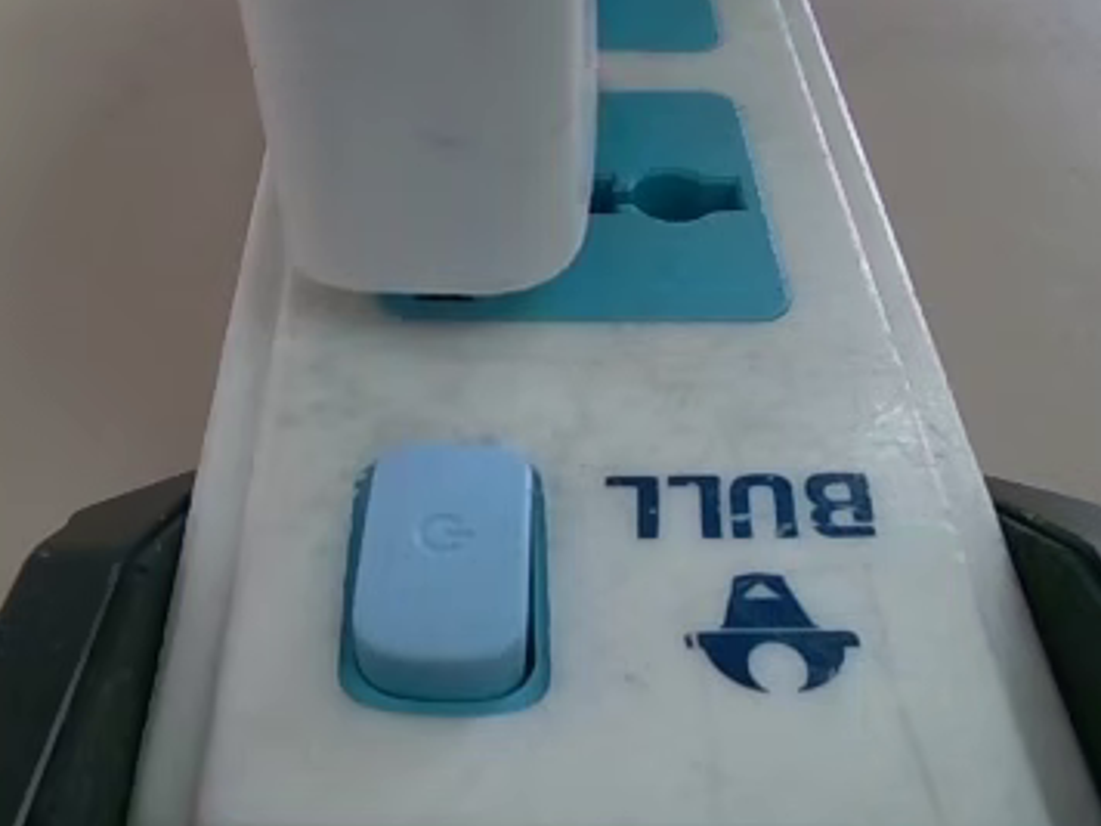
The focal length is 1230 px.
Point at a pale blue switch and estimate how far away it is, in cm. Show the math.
Location: (440, 607)
Edge pixels: (355, 569), (535, 576)
Size in pixels = sqrt((535 - 355)^2 + (576 - 569)^2) = 180 px
Real size: about 1.1 cm
Distance = focal length * real size / size in pixels = 1230 * 1.1 / 180 = 7.5 cm
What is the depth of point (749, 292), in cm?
9.8
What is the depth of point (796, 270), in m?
0.10
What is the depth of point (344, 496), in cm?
8.5
